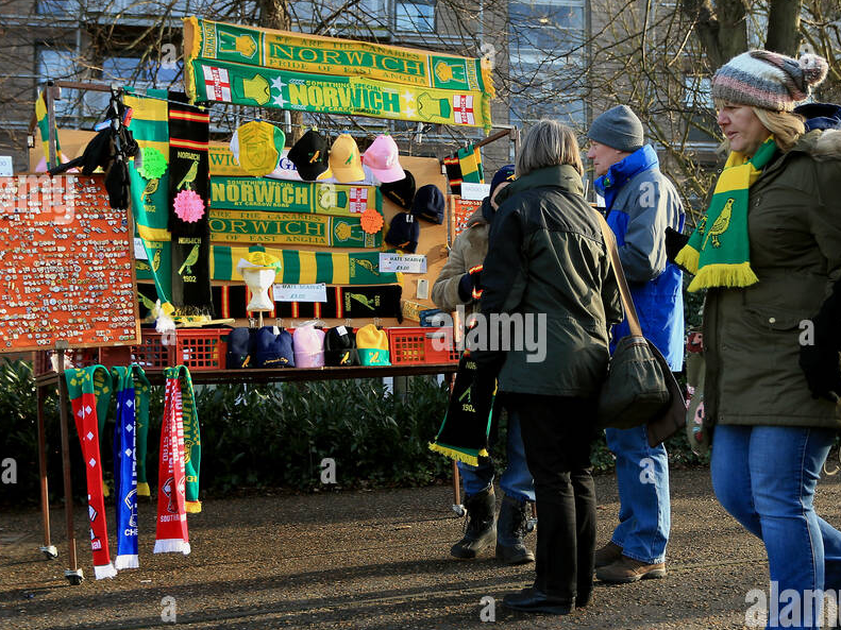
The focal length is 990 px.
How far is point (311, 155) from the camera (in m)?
6.680
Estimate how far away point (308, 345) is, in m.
6.262
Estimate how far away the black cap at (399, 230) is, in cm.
696.5
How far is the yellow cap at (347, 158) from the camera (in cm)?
689.1
